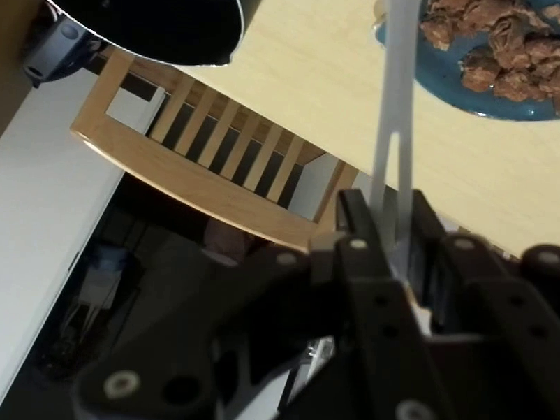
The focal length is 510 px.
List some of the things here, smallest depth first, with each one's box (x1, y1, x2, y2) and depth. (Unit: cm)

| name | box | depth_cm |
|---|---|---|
| brown chocolate chunk | [513, 3, 552, 34] | 36.6 |
| brown chocolate chunk | [488, 17, 531, 69] | 38.4 |
| brown chocolate chunk | [420, 10, 455, 51] | 41.0 |
| brown chocolate chunk | [493, 71, 532, 102] | 42.5 |
| brown chocolate chunk | [462, 48, 501, 92] | 42.6 |
| wooden chair | [71, 50, 357, 250] | 88.1 |

